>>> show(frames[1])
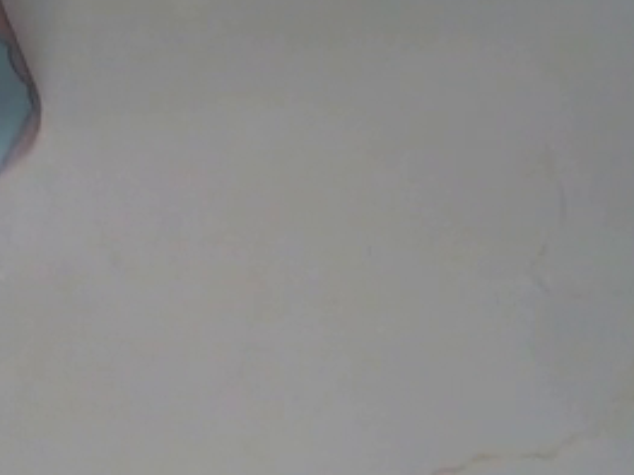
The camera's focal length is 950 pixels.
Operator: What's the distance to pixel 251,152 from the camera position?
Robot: 204mm.
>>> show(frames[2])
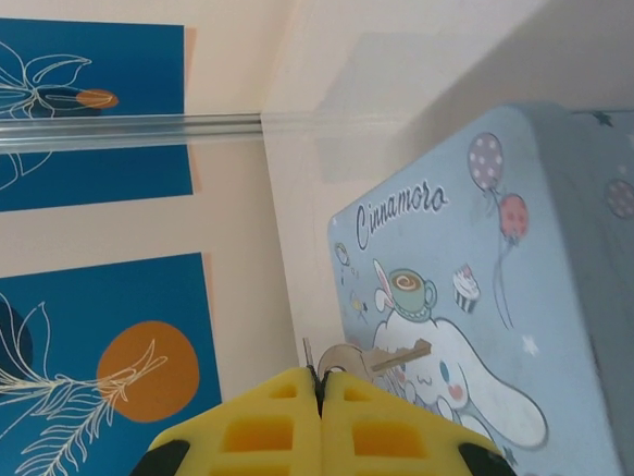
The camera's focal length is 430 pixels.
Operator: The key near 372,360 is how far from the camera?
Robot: 226mm.
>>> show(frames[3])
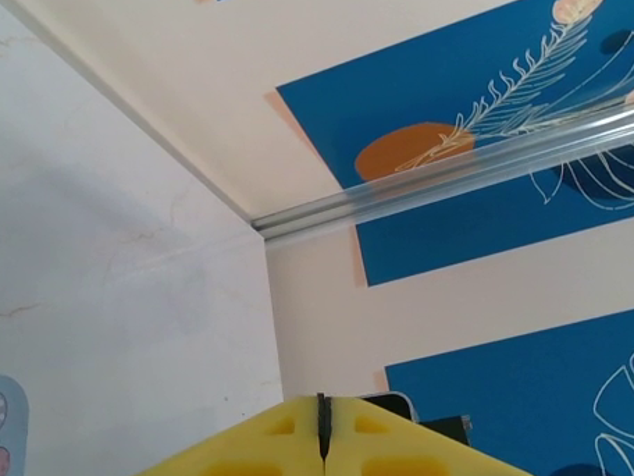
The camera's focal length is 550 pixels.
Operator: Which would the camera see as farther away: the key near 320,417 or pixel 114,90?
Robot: Pixel 114,90.
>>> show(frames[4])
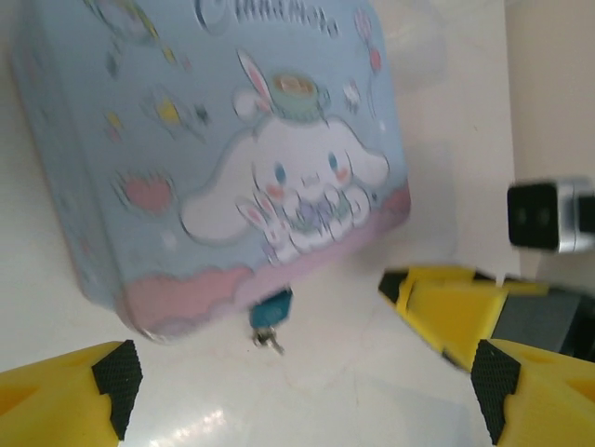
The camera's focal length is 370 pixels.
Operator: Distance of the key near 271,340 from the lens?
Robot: 241mm.
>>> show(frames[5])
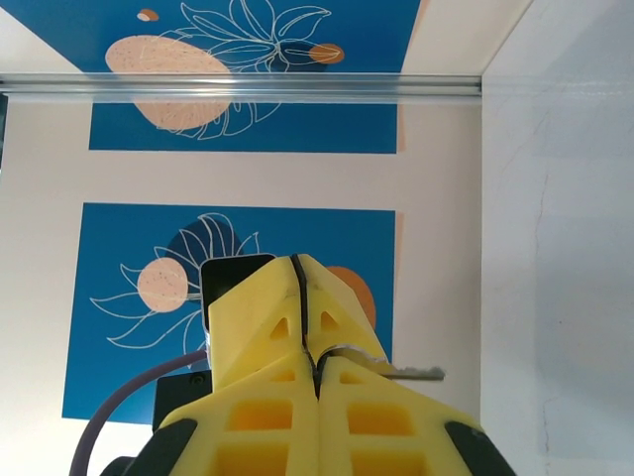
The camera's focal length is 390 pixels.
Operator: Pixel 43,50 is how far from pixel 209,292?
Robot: 755mm.
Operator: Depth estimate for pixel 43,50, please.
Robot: 691mm.
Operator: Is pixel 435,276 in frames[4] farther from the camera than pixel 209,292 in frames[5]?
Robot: Yes.
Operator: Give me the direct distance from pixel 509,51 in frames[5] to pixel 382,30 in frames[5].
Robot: 183mm.
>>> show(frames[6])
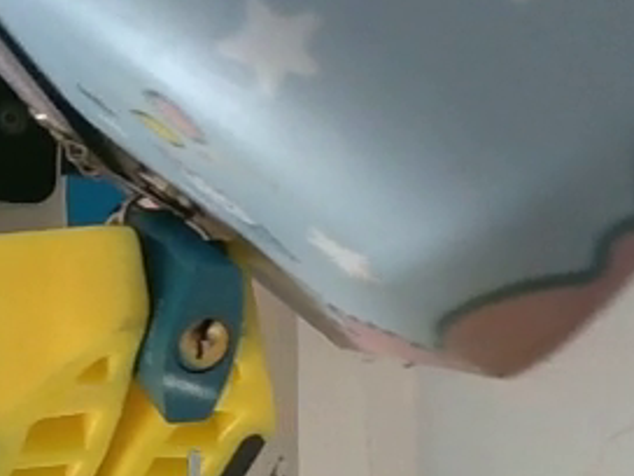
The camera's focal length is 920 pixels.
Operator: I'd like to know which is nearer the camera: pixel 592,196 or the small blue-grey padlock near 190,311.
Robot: Pixel 592,196.
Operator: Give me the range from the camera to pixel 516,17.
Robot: 65mm.
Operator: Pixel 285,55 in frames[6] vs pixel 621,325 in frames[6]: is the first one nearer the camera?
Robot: Yes.
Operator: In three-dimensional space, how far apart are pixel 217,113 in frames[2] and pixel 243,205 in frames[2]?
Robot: 175mm.
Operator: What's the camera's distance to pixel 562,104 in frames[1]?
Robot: 173mm.
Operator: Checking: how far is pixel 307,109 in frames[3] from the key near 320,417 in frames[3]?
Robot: 557mm.
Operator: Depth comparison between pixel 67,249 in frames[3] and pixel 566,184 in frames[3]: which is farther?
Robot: Pixel 566,184 in frames[3].
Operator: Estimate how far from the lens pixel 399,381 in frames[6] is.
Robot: 482mm.
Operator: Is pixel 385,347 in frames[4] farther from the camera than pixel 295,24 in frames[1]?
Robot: Yes.
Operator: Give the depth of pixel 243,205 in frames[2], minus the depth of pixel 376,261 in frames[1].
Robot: 615mm.
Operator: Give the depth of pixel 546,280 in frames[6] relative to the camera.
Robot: 69mm.
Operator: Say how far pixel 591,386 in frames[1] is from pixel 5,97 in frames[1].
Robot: 145mm.
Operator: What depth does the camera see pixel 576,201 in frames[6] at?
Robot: 66mm.
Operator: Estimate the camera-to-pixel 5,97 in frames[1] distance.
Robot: 223mm.
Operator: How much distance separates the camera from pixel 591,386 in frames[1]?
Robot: 172mm.
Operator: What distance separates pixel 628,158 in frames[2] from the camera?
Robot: 120mm.
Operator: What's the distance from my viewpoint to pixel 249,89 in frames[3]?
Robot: 567mm.
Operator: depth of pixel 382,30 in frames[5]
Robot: 587mm.
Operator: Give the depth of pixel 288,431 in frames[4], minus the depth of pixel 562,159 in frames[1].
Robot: 76mm.
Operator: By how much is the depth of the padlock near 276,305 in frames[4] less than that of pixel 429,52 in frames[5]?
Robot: 421mm.
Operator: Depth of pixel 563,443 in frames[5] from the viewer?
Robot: 369mm.
